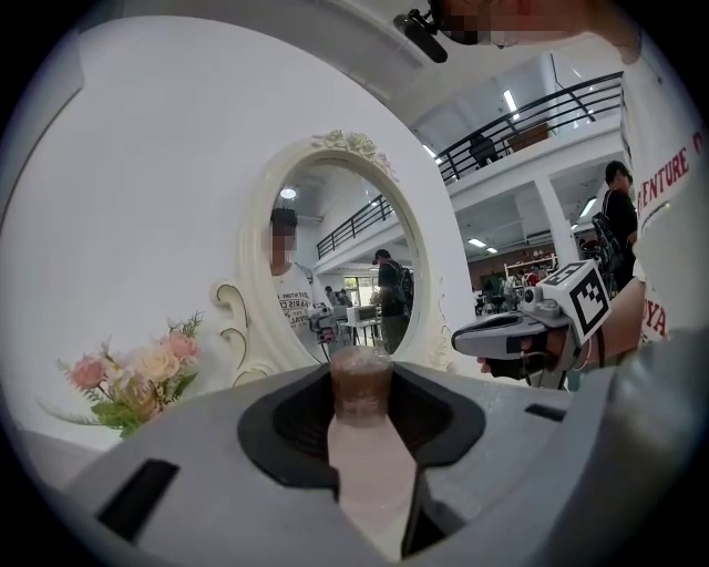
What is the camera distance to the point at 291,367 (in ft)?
0.78

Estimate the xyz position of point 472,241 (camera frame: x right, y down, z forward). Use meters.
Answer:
(3.431, -1.186, 4.268)

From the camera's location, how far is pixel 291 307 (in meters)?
0.28

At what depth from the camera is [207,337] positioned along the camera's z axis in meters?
0.18

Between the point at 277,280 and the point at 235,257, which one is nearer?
the point at 235,257

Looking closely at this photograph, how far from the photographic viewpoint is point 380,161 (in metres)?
0.45

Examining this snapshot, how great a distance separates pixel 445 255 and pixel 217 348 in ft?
2.55

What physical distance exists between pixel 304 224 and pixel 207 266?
19.5 cm

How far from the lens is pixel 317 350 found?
293mm

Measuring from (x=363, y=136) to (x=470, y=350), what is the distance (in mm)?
578

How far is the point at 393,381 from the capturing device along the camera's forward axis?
0.312 feet

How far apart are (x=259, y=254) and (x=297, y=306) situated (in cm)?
11.0

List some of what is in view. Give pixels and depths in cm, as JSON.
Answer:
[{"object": "small container", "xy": [363, 385], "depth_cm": 9.3}]

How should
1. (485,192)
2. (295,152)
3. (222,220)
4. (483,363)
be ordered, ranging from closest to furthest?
1. (483,363)
2. (222,220)
3. (295,152)
4. (485,192)

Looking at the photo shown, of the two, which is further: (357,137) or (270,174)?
(357,137)

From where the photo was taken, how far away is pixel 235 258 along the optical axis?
0.22 metres

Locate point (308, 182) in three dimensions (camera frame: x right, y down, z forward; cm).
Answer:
(-10.8, -23.1, 34.5)

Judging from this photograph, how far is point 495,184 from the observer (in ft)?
6.57
